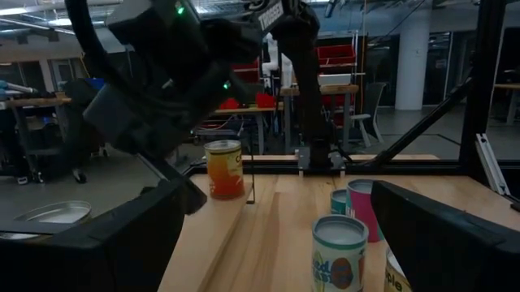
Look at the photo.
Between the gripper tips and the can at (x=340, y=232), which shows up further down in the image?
the can at (x=340, y=232)
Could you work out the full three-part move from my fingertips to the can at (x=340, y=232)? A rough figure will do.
right 8 centimetres; down 14 centimetres; forward 16 centimetres
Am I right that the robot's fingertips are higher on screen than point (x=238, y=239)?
yes
